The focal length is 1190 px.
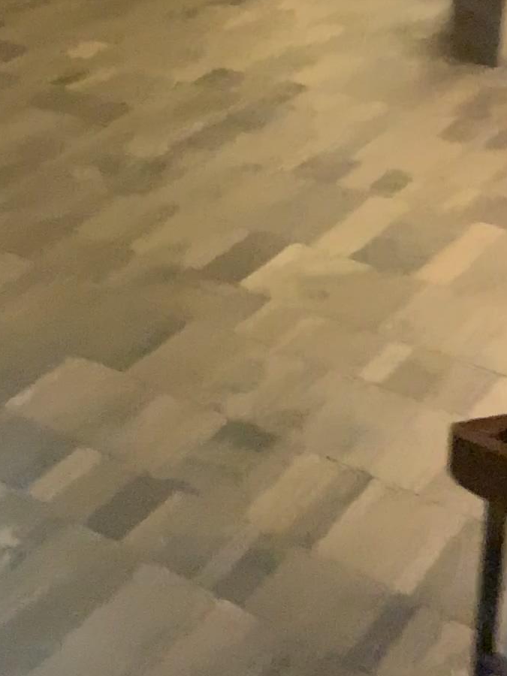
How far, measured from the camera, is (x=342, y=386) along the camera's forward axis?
4299mm

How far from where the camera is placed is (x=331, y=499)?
12.5ft

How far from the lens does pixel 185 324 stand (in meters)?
4.65

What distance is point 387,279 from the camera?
4.90m

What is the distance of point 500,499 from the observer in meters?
2.20

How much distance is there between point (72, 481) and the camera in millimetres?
3877

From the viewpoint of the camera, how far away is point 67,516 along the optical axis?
374 cm

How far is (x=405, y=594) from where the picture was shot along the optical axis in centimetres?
345

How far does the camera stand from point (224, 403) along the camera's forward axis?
4226 millimetres
